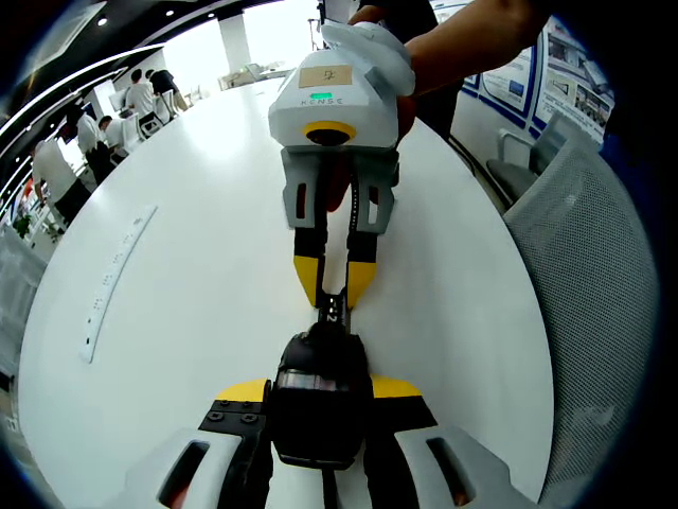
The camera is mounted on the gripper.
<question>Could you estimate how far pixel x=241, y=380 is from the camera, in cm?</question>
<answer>16.1cm.</answer>
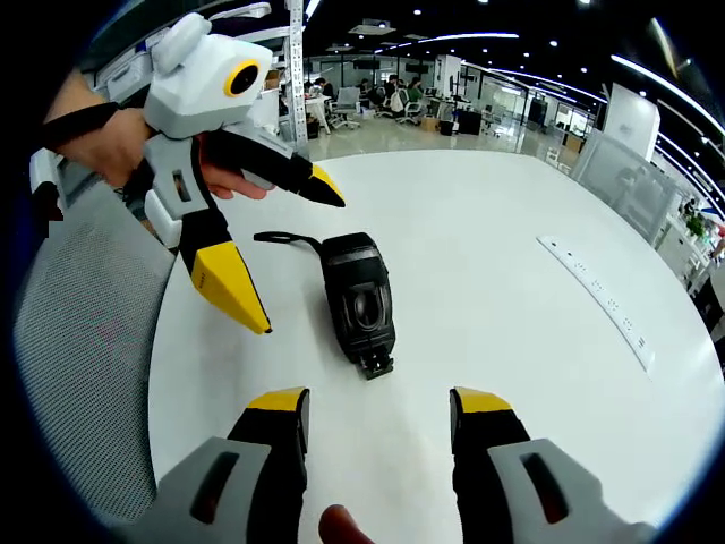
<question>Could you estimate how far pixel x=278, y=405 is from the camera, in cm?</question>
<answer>8.5cm.</answer>
